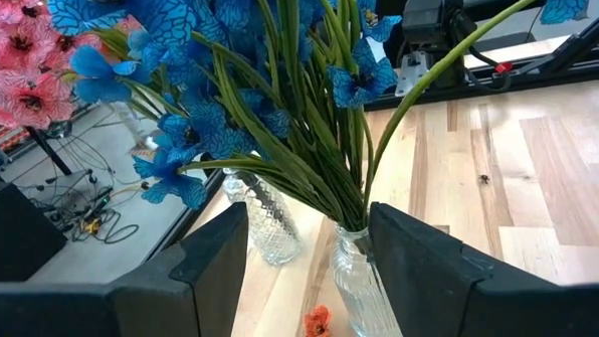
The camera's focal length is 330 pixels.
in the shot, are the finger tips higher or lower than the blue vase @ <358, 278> Higher.
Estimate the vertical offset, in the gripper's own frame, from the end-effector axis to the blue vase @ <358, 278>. 10.2 centimetres down.
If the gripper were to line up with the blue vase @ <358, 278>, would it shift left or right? Right.
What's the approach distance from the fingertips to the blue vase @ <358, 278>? About 9.0 centimetres.
